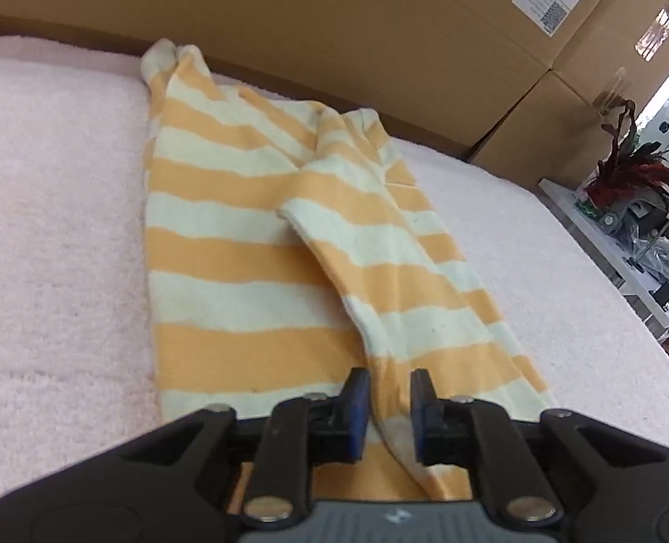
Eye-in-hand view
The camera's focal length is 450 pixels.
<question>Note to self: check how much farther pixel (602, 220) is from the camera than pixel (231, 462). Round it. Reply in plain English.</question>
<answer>It's 50 centimetres farther away.</answer>
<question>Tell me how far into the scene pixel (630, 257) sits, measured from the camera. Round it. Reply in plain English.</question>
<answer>It's about 57 centimetres away.</answer>
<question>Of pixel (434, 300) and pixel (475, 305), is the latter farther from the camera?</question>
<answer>yes</answer>
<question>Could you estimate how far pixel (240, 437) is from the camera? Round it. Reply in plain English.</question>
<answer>It's 9 centimetres away.</answer>
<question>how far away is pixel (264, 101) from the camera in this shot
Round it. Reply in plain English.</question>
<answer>Roughly 32 centimetres.</answer>
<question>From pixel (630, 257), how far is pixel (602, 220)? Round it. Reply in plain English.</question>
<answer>I'd say 7 centimetres.</answer>
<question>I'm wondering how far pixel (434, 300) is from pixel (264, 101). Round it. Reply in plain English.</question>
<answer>About 21 centimetres.</answer>
